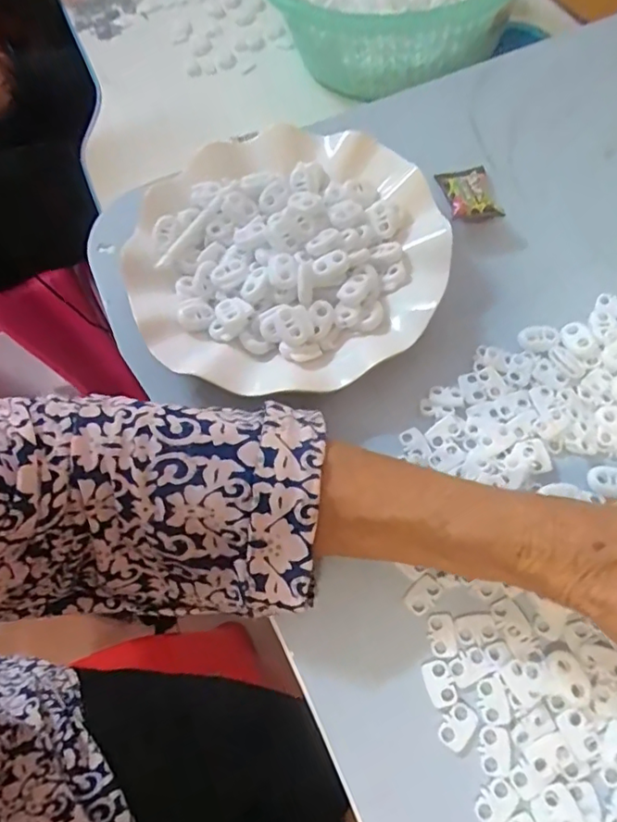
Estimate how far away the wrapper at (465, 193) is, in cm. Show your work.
Opposite edges: (435, 175), (503, 216)
Real size ≈ 5.0 cm
Size in the image = sqrt((503 - 435)^2 + (216 - 175)^2) = 79 px
Focal length ≈ 560 px
Distance from the camera = focal length * real size / size in the image = 560 * 5.0 / 79 = 35.4 cm
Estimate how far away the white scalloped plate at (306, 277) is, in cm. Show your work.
Opposite edges: (120, 261), (452, 261)
Real size ≈ 19.1 cm
Size in the image = 452 - 120 = 332 px
Distance from the camera = focal length * real size / size in the image = 560 * 19.1 / 332 = 32.2 cm
